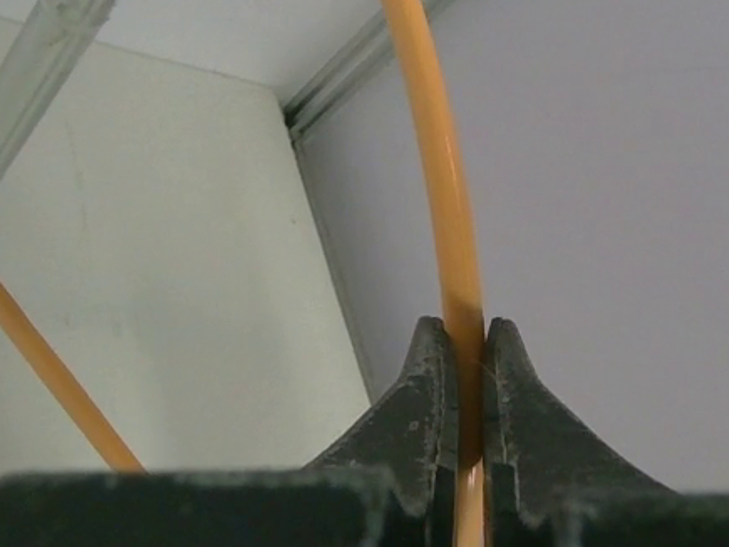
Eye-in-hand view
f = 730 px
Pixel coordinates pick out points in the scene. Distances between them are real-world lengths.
### I want to know how far the point at (649, 277) is from the point at (463, 51). Roughly is fine.
around 28 cm

### Would you say the point at (191, 19) sits under 140 cm away from the camera?
yes

### What is the direct line distance between the point at (180, 198) and the point at (191, 19)? Roughly is fine.
around 17 cm

### i need the depth for the point at (225, 106)
Roughly is fine.
around 73 cm

### Find the distance between the point at (649, 277) and the camera. Roughly is fine.
around 53 cm

